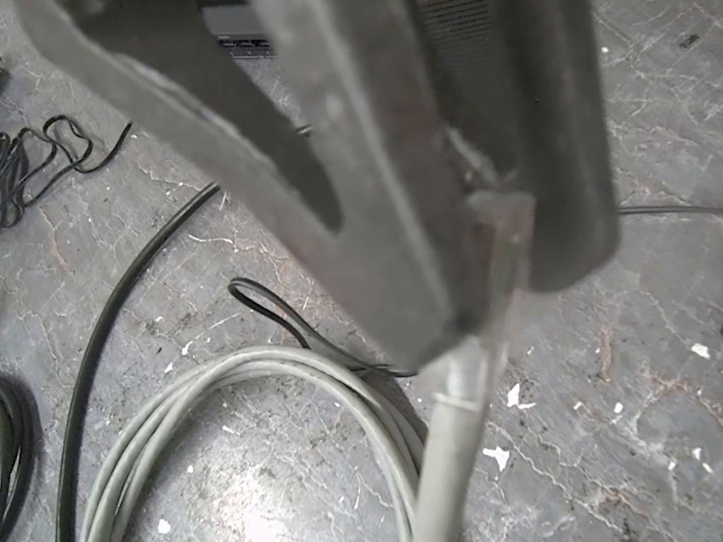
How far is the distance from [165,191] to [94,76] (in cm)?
30.1

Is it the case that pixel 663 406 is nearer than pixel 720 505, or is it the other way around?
pixel 720 505

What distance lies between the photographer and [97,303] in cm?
36.3

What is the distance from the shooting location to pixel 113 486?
298mm

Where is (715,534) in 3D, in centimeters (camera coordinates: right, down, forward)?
(12.8, 8.9, 18.6)

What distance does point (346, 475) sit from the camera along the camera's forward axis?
256 millimetres

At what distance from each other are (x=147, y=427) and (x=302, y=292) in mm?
101

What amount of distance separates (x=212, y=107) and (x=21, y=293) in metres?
0.373

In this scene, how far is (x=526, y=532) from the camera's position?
21.4 cm

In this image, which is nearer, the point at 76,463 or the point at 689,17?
the point at 689,17

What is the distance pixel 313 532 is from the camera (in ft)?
0.828

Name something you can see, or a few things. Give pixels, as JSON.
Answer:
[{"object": "gray cable", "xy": [443, 488]}]

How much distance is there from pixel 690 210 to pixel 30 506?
14.26 inches

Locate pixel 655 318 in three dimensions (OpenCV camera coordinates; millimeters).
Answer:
(122, 19, 222)

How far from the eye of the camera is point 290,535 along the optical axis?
0.842 ft

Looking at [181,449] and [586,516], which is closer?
[586,516]

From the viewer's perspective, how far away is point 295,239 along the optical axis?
7.5cm

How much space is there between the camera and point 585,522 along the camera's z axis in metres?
0.206
